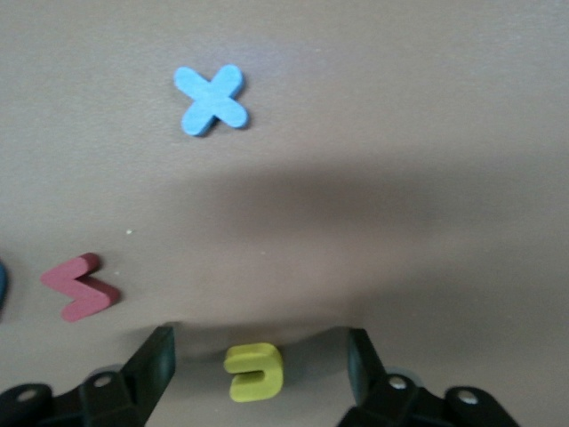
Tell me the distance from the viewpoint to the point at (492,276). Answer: That's 5.8 inches.
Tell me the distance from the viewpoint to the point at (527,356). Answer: That's 6.1 inches.
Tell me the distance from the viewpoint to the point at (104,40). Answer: That's 5.2 inches.
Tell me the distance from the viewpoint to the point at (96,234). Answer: That's 5.7 inches.
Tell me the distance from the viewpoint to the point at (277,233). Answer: That's 5.7 inches.
